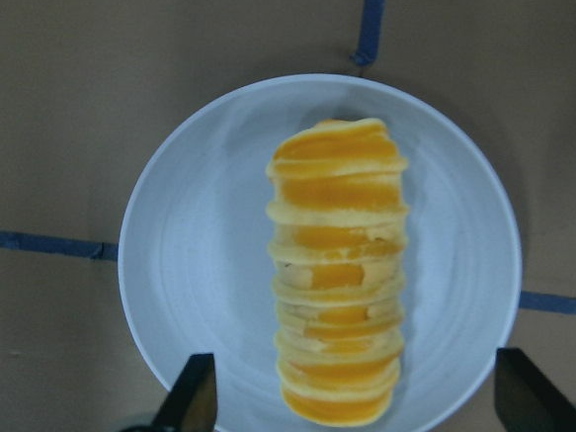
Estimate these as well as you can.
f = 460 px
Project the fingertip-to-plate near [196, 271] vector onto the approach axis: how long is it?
3.6 in.

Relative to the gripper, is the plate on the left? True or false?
True.

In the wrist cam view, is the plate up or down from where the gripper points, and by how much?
Up 0.2 in.

